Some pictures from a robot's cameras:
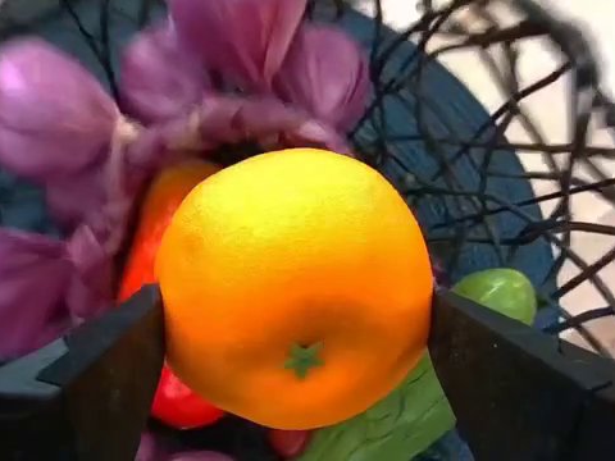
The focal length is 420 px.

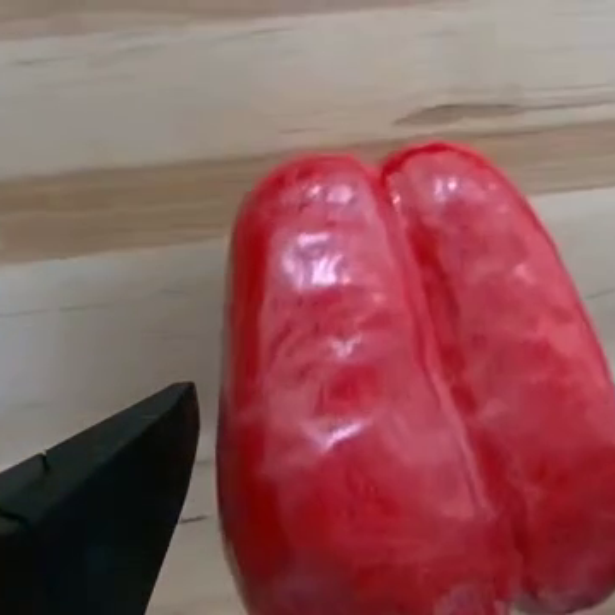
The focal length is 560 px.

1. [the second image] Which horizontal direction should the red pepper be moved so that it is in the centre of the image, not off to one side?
Left
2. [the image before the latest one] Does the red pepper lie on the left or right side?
Left
